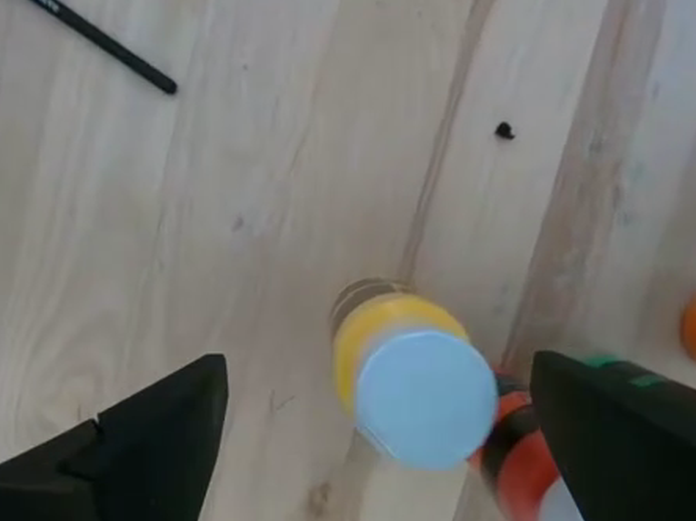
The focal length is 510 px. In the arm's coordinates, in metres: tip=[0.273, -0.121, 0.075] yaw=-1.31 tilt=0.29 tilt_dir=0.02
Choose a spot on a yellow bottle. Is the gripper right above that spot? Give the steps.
Yellow bottle: at (412, 378)
Where the gripper would land: (376, 370)
Error right in the picture ~ 0.004 m
Error up in the picture ~ 0.003 m
Picture right, in the arm's axes = (cos(yaw), sin(yaw)) = (cos(-1.31), sin(-1.31)) = (0.258, -0.966)
Picture up, in the arm's axes = (-sin(yaw), cos(yaw)) = (0.966, 0.258)
Move = error right * picture right + error up * picture up = 0.004 * (0.258, -0.966) + 0.003 * (0.966, 0.258) = (0.004, -0.003) m
Goal = tip + move = (0.273, -0.121) + (0.004, -0.003) = (0.277, -0.124) m
Length of the move = sqrt(0.004**2 + (-0.003)**2) = 0.005 m
Lined up (within 0.02 m)? 0.005 < 0.02, so yes
